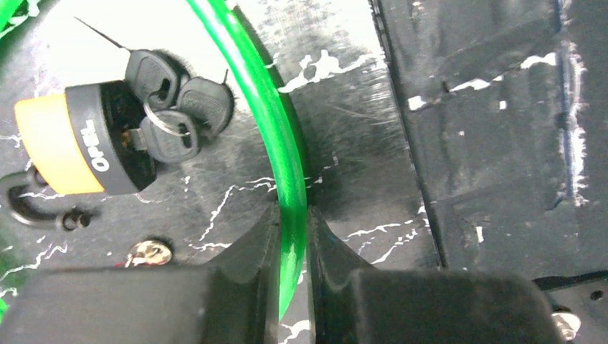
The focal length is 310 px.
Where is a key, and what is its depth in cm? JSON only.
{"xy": [206, 99], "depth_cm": 13.3}
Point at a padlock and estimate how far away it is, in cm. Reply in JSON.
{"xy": [74, 123], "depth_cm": 11.7}
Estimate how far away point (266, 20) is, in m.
0.122
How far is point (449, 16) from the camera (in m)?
0.120
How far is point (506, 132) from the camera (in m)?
0.135
